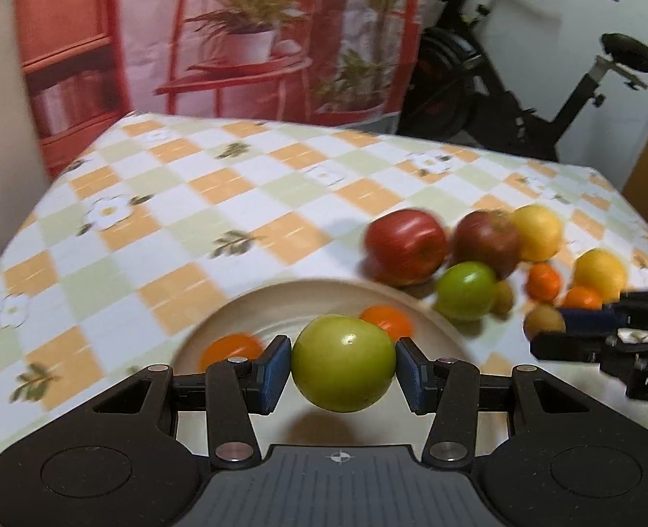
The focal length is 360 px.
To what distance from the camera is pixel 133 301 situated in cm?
25.3

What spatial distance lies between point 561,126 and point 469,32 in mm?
482

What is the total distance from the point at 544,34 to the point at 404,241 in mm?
1458

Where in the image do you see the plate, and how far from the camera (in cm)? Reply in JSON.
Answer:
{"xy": [271, 304], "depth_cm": 24.6}

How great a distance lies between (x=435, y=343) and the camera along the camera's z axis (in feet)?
0.78

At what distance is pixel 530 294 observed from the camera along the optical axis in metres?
0.30

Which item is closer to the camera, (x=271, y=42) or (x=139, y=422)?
(x=139, y=422)

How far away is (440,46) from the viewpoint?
3.826 feet

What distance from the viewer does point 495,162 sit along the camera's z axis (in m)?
0.50

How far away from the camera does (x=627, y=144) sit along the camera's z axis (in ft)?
3.31

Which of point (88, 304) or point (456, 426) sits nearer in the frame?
point (456, 426)

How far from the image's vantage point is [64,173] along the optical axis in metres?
0.37

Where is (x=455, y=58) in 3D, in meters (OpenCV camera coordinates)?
(0.484, -0.767, 1.146)

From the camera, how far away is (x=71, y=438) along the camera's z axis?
0.06 meters

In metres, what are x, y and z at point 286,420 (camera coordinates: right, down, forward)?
(-0.023, 0.093, 0.203)

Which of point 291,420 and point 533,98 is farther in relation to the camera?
point 533,98

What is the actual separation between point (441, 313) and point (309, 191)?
0.19m

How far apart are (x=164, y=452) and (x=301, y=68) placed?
1.04 m

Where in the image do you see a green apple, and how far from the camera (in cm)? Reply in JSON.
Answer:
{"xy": [343, 363], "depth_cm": 13.9}
